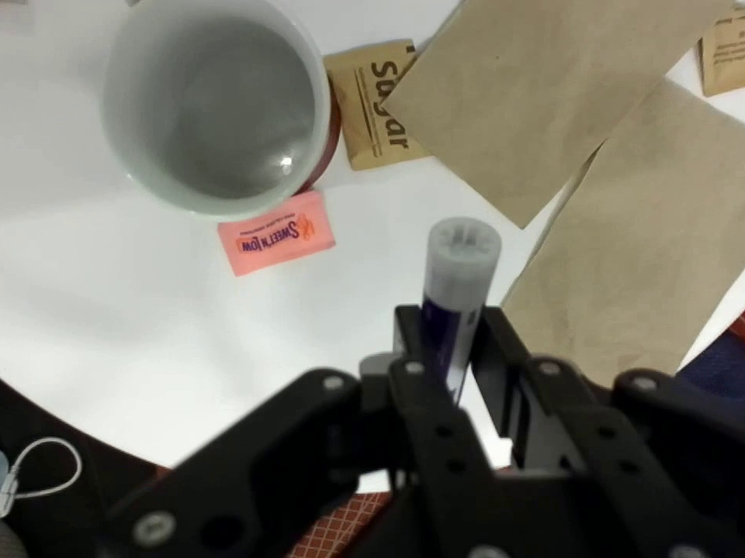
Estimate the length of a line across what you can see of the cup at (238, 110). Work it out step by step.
Physical span ≈ 9.0 cm
Edge pixels: (101, 110), (330, 110)
Span in pixels = 330 − 101 = 229 px
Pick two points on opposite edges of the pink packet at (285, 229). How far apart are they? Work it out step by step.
Physical span ≈ 6.1 cm
Edge pixels: (224, 249), (326, 217)
Span in pixels = √((326 − 224)² + (249 − 217)²) = 107 px
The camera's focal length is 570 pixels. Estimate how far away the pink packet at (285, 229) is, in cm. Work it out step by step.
Depth = focal length × physical span / span in pixels = 570 × 6.1 / 107 = 32.5 cm
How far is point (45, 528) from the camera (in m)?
1.218
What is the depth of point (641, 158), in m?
0.313
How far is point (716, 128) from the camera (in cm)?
31.1
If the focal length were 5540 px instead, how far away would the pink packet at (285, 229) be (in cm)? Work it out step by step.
Depth = focal length × physical span / span in pixels = 5540 × 6.1 / 107 = 315.8 cm
